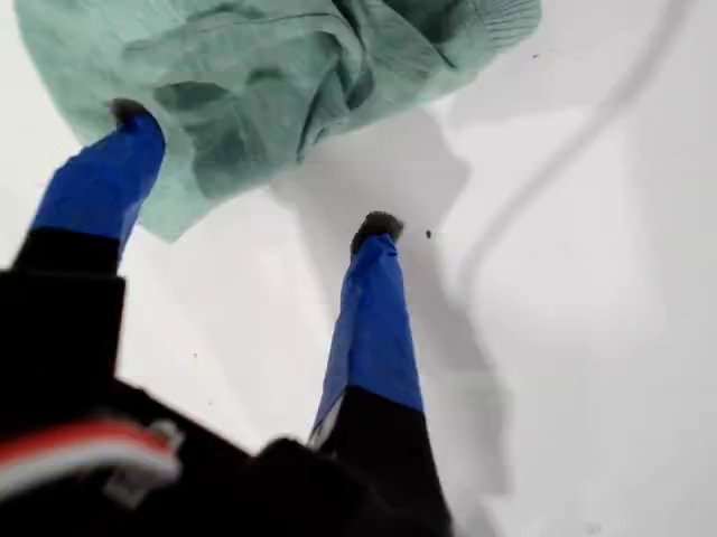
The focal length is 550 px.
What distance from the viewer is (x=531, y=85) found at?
0.17 meters

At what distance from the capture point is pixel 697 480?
0.737 feet

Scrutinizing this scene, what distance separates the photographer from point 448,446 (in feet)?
0.84

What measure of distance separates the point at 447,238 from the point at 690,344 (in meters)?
0.09

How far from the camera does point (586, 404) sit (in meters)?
0.22

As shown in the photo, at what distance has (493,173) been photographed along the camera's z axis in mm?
184

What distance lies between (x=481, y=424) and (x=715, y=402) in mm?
89

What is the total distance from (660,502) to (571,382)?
73 millimetres

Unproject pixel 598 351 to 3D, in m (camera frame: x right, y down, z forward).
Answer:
(0.091, 0.031, 0.207)

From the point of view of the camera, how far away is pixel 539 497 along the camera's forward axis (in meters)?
0.25

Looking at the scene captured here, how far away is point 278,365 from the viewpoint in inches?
10.25

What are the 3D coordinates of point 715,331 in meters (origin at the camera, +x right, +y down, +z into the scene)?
(0.123, 0.022, 0.190)

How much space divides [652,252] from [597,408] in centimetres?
7.2

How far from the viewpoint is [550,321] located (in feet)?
0.68

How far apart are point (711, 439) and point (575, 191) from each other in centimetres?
11.7

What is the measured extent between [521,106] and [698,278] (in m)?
0.08

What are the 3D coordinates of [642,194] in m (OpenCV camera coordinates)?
(0.090, -0.024, 0.174)

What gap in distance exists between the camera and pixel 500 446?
0.25 metres
